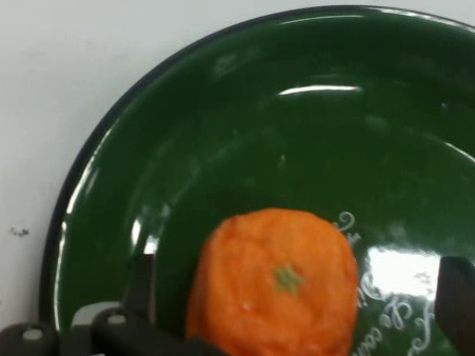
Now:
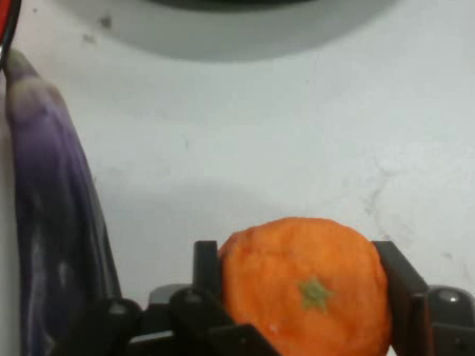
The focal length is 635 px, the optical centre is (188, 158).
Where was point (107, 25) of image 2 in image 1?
out of view
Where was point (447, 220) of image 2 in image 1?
out of view
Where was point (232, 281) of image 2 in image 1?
moved
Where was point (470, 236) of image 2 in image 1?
out of view
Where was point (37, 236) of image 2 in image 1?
out of view
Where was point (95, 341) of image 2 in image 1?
on the gripper
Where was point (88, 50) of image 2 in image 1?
out of view
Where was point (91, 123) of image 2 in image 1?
out of view
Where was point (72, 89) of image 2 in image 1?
out of view
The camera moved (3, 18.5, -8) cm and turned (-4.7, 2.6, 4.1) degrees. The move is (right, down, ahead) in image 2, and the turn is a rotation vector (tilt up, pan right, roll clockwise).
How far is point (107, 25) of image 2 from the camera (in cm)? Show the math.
Match in image 1: out of view, so can't triangulate
Estimated depth ≈ 28.9 cm
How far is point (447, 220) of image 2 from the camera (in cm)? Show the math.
Match in image 1: out of view, so can't triangulate
Estimated depth ≈ 25.6 cm
